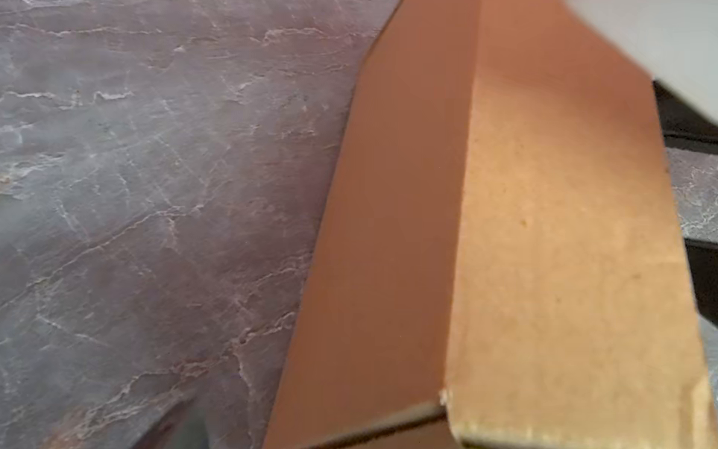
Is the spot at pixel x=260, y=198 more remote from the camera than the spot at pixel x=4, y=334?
Yep
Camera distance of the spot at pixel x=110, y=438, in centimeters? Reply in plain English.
I'd say 20.0 cm.
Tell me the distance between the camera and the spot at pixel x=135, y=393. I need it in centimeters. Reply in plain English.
Around 20.7 cm.
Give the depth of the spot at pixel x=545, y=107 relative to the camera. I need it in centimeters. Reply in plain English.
I'd say 10.5 cm.
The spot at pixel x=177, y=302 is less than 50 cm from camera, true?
Yep
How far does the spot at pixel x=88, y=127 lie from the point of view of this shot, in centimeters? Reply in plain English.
24.4 cm, roughly.
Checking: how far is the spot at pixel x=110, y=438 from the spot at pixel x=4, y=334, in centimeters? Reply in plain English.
I'd say 5.2 cm.
